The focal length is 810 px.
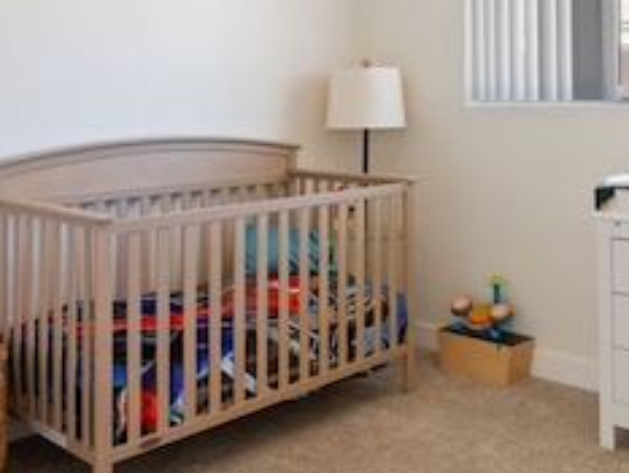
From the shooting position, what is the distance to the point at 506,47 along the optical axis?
3367mm

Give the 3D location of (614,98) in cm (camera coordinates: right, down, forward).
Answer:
(118, -54, 307)

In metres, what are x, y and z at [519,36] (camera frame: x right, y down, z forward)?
(0.88, -0.85, 3.32)

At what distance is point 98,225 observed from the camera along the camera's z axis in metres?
2.22

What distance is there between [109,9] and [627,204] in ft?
6.42

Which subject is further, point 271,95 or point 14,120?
point 271,95

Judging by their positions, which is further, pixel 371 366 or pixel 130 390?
pixel 371 366

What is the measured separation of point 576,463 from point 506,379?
716mm

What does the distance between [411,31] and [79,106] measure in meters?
1.55

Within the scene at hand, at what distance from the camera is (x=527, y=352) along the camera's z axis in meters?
3.35

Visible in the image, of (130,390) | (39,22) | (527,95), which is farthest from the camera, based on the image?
(527,95)

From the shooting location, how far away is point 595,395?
123 inches

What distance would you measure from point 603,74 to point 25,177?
2.17 meters

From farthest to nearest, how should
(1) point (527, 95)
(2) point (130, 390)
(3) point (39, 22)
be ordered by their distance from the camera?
(1) point (527, 95) → (3) point (39, 22) → (2) point (130, 390)

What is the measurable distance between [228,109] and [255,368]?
1.20 m

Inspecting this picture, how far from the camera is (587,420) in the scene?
2.91 metres

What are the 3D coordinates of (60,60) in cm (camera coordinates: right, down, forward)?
(-88, -63, 289)

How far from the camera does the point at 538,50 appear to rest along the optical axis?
326 cm

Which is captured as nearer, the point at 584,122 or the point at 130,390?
the point at 130,390

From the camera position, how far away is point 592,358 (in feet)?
10.5

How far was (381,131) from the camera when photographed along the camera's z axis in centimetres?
385

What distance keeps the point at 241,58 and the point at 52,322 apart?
143 centimetres

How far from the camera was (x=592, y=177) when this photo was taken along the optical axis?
3.10 m
